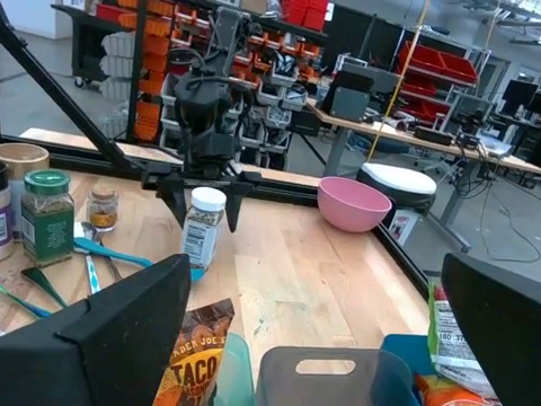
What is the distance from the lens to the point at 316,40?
2177 mm

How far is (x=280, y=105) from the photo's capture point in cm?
226.5

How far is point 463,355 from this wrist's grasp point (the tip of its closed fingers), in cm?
32.6

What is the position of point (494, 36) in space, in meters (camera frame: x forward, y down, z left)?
(4.886, -2.273, -3.059)

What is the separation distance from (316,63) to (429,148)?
0.95 meters

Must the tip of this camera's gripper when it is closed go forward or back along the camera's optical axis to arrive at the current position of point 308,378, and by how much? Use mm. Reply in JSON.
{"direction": "forward", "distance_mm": 212}

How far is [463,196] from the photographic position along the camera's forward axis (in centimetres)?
298.1

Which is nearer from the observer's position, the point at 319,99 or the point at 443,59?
the point at 319,99

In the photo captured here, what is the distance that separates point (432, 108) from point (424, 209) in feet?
10.52

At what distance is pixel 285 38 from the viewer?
2.14 meters

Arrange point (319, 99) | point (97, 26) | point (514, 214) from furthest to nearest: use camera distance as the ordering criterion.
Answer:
1. point (514, 214)
2. point (97, 26)
3. point (319, 99)

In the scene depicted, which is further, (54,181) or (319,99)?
(319,99)

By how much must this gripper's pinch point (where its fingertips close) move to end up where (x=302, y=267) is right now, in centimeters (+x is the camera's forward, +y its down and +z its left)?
(46.3, 8.3, -3.7)

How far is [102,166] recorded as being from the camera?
679 mm

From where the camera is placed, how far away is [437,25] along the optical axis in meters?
4.89

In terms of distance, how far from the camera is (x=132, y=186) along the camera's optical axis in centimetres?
67.6

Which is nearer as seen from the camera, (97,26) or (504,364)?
(504,364)

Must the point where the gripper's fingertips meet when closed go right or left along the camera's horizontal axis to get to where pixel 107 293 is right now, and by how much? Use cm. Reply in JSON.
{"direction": "left", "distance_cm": 4.8}

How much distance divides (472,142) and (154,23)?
2311mm

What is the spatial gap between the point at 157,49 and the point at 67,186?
7.270ft

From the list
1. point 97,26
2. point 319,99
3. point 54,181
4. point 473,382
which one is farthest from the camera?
point 97,26

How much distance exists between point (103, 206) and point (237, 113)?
184.7 cm

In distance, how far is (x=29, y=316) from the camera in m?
0.37

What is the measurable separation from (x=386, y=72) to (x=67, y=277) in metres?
2.42

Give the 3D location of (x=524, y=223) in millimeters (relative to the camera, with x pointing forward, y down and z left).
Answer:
(3708, 217, -2646)

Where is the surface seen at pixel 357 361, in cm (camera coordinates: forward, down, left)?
(32.7, 14.3, -7.9)

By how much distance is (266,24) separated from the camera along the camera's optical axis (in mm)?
2088
